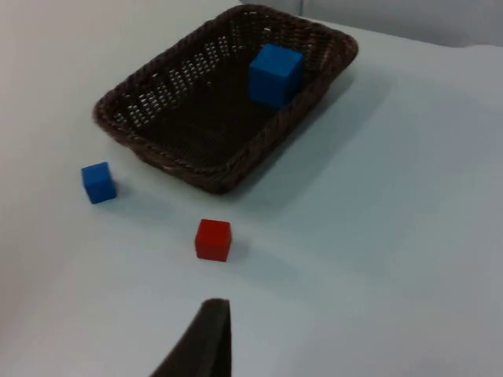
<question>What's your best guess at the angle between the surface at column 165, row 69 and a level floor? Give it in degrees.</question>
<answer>71</answer>
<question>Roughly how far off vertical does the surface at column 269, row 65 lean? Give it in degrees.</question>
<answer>85</answer>
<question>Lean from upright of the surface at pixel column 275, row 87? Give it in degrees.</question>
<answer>1</answer>
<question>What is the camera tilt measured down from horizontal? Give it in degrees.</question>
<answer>47</answer>
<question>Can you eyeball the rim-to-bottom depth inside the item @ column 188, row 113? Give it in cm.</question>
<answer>5.6</answer>
